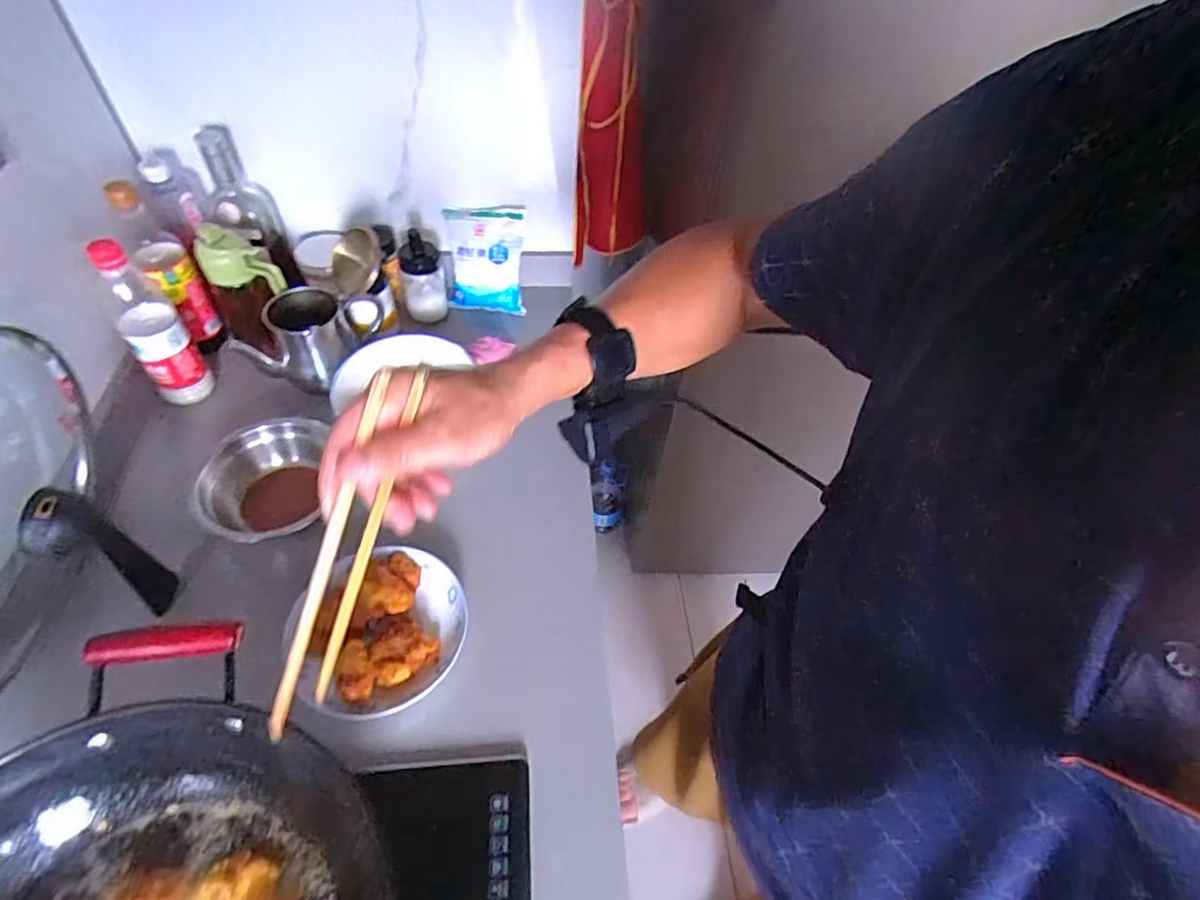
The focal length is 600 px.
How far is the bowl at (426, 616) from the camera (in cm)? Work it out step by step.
Opposite edges: (414, 546), (358, 720)
Real size: about 18.6 cm
Apparent size = sqrt((414 - 358)^2 + (720 - 546)^2) = 183 px
Distance = focal length * real size / apparent size = 600 * 18.6 / 183 = 61.0 cm
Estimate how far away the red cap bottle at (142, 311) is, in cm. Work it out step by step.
Opposite edges: (99, 238), (195, 403)
Real size: about 24.5 cm
Apparent size = sqrt((195 - 99)^2 + (403 - 238)^2) = 191 px
Distance = focal length * real size / apparent size = 600 * 24.5 / 191 = 77.0 cm
